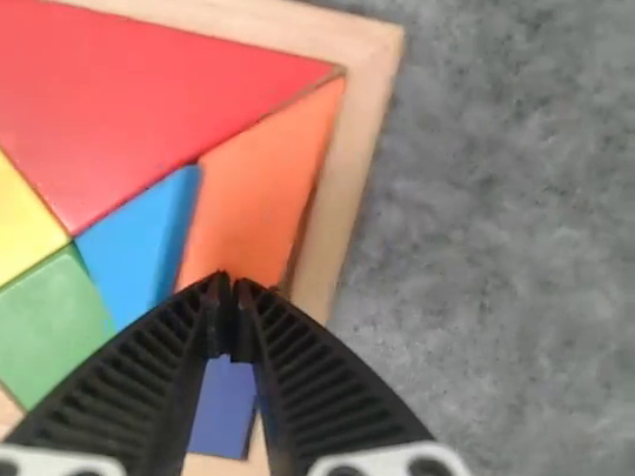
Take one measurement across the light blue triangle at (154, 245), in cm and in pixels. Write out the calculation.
True size ≈ 2.0 cm
Edges: (127, 203), (175, 277)
Size in pixels = √((175 − 127)² + (277 − 203)²) = 88 px
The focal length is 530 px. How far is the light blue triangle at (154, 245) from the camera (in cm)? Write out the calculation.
Depth = focal length × true size / size in pixels = 530 × 2.0 / 88 = 12.0 cm
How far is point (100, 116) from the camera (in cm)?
11.4
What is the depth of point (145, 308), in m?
0.121
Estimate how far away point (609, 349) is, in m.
0.137
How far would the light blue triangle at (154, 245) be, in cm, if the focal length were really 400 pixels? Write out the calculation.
Depth = focal length × true size / size in pixels = 400 × 2.0 / 88 = 9.1 cm
